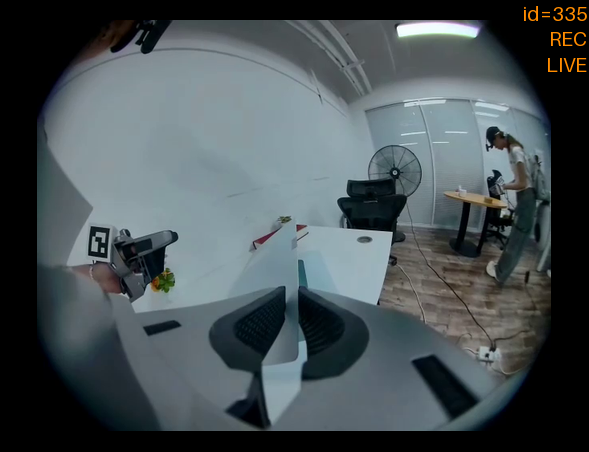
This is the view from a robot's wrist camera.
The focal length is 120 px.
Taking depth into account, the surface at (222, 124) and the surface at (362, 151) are 2.462 metres apart.
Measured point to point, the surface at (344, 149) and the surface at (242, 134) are 1.456 metres apart.
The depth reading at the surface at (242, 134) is 0.533 metres.
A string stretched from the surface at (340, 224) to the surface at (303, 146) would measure 0.939 metres.
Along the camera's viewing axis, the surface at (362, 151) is 1.945 metres out.
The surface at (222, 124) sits 0.452 metres from the camera.
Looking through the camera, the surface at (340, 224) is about 1.391 metres away.
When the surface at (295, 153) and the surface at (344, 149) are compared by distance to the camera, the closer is the surface at (295, 153).
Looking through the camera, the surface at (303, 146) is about 0.867 metres away.
